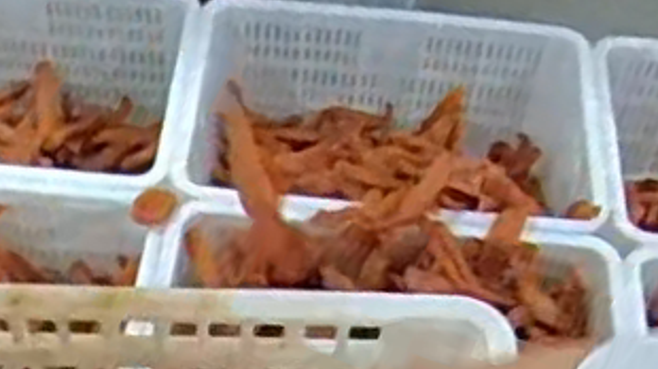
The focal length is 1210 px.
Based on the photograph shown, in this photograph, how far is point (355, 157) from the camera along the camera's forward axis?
1.52m

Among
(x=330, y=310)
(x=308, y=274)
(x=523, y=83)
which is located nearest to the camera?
(x=330, y=310)

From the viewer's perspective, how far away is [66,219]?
1.45 m

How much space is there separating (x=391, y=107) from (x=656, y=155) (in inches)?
15.54

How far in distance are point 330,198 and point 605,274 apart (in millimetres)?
335

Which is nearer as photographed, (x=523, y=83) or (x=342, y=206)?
(x=342, y=206)

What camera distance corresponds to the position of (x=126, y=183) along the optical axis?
4.744 ft

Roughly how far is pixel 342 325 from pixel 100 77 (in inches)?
48.12

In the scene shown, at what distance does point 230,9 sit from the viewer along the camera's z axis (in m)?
1.65

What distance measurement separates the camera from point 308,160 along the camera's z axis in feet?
4.98

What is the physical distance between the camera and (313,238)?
1.41 m

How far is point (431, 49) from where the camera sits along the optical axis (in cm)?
168.4

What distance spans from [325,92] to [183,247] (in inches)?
17.54

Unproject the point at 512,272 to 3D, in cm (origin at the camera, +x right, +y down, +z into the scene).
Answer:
(21.2, 10.2, 139.7)

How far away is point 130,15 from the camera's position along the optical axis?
65.57 inches

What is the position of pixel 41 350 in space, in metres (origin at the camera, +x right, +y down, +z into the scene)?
(-0.150, 0.087, 0.629)

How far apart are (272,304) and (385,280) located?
0.77 metres

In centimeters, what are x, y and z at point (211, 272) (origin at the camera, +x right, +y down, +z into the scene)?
(-13.2, 9.9, 136.0)

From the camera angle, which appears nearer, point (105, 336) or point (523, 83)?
point (105, 336)

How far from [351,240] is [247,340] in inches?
29.60

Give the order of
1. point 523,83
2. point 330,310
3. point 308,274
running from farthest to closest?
point 523,83 > point 308,274 > point 330,310

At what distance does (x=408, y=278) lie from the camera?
1368 millimetres
